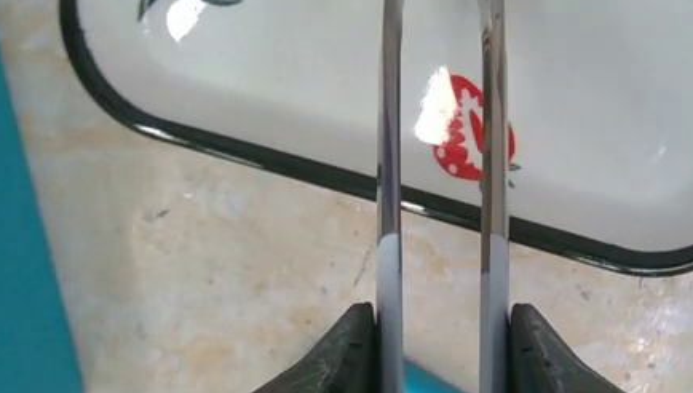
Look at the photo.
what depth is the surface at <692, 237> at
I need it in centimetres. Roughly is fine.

23 cm

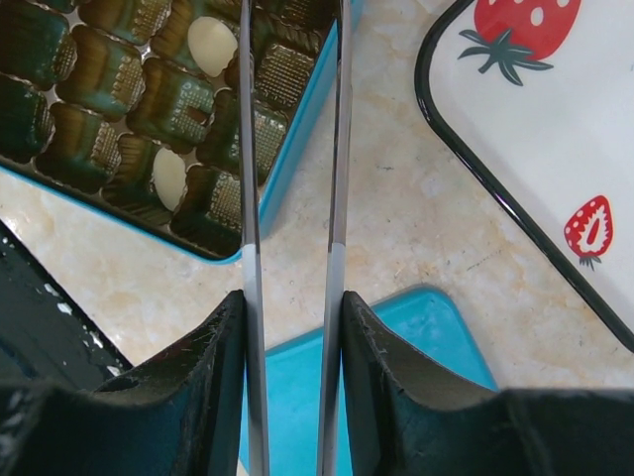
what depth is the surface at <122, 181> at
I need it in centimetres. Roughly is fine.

25 cm

